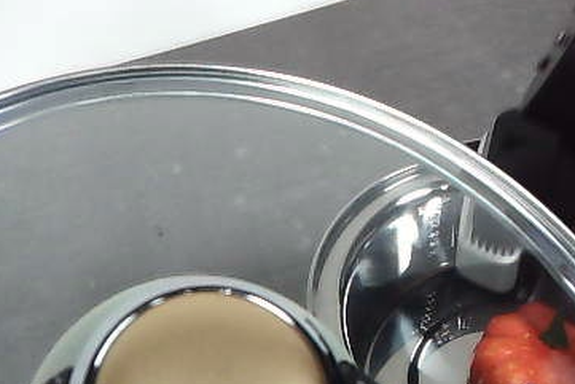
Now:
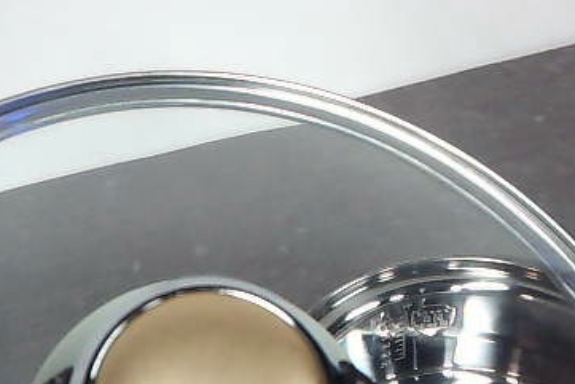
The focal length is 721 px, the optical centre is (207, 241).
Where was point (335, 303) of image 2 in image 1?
[386, 188]
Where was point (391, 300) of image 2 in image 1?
[442, 188]
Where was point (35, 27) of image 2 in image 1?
out of view
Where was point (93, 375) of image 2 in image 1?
moved
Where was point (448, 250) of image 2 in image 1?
hidden
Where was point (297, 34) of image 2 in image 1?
out of view
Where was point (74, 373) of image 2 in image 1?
on the gripper
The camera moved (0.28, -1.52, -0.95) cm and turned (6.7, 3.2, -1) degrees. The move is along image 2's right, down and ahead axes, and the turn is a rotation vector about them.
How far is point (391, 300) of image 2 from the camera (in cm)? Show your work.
In image 1: (442, 188)
Lens distortion: small
Corrected for the turn = (442, 188) rotated by (-6.7, -3.2, 1) degrees = (398, 276)
Shift in y = 276 - 300 = -24 px
Pixels from centre = 276 - 241 = 35 px
Depth = (focal length * move down - pixels from centre * move ahead) / shift = (721 * (-1.52) - 35 * (-0.95)) / (-24) = (-1095.92 - (-33.25)) / (-24) = -1062.67 / (-24) = 44.3 cm
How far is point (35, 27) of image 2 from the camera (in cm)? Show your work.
In image 1: out of view, so can't triangulate
Depth: about 73.9 cm
